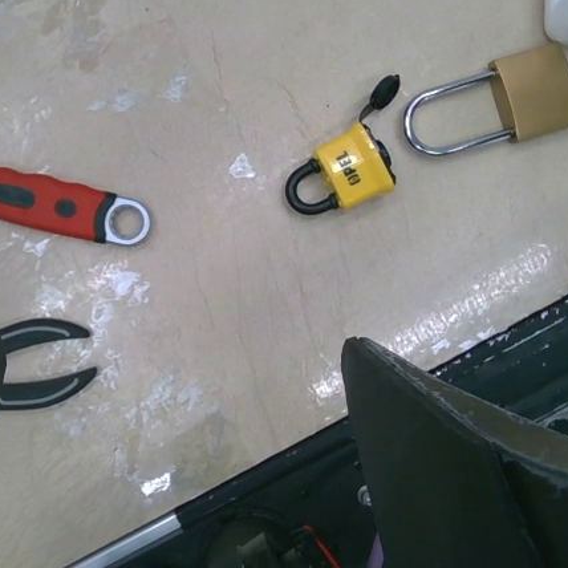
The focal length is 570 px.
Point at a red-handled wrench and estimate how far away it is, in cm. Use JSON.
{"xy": [37, 202], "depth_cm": 36.7}
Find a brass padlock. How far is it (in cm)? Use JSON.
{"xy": [530, 77], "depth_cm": 36.8}
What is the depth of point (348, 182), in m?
0.357
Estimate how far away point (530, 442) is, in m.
0.081
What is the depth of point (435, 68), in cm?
38.5
